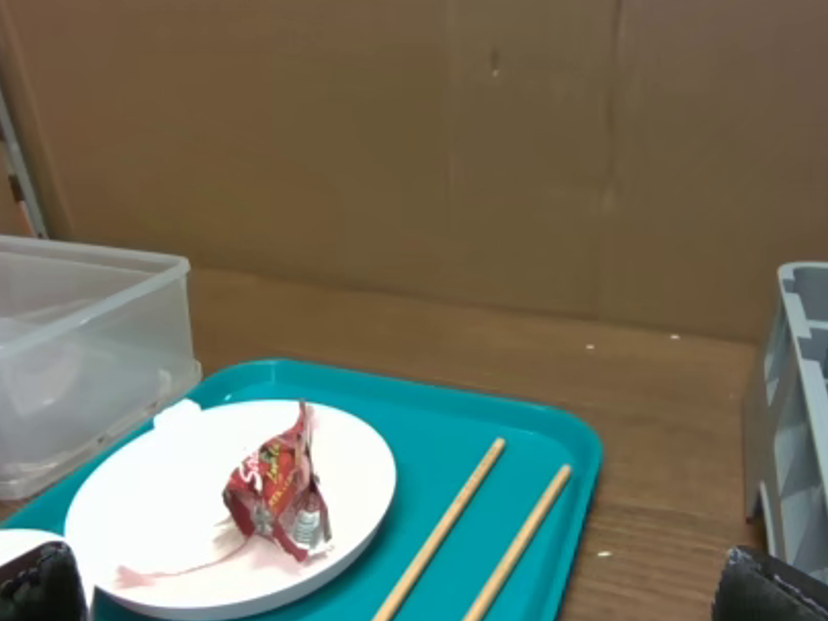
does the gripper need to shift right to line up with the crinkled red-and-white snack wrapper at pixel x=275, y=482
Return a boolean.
false

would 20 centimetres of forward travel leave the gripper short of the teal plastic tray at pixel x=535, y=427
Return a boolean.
true

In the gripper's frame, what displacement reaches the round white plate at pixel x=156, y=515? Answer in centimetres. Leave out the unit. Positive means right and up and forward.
[-14.2, -18.6, 23.9]

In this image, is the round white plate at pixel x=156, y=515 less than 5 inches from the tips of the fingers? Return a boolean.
false

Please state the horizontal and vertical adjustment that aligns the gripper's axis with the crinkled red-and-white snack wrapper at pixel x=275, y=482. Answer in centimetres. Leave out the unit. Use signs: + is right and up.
[-6.5, -14.4]

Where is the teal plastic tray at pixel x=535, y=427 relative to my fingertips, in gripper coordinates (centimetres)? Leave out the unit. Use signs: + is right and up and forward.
[9.3, -17.1, 31.4]

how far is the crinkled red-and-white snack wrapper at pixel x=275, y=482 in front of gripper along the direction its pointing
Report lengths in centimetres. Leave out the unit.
21.5

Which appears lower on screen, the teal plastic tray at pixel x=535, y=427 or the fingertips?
the fingertips

